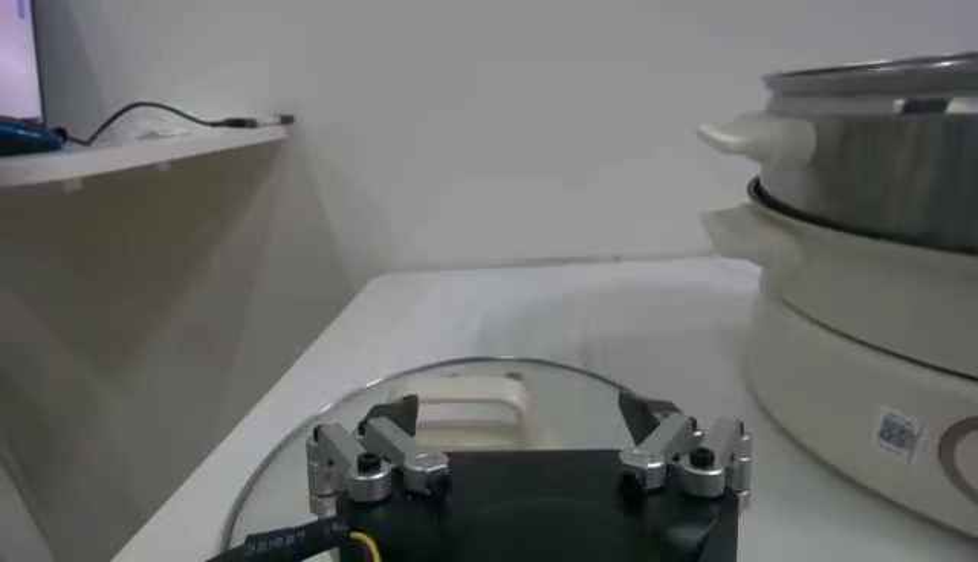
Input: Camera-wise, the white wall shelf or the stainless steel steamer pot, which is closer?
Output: the stainless steel steamer pot
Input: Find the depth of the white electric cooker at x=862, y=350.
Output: 0.252 metres
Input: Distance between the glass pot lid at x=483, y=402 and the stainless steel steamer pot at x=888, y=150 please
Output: 0.235 metres
